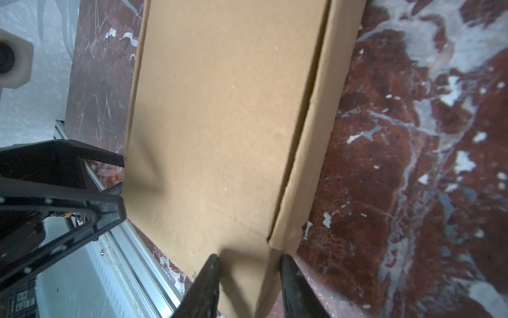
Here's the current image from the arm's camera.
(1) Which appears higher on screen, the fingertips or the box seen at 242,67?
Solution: The box seen at 242,67
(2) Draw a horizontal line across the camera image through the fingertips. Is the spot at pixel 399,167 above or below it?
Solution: Above
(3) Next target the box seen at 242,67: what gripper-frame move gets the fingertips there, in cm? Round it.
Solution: Left: 0 centimeters, up: 9 centimeters, forward: 4 centimeters
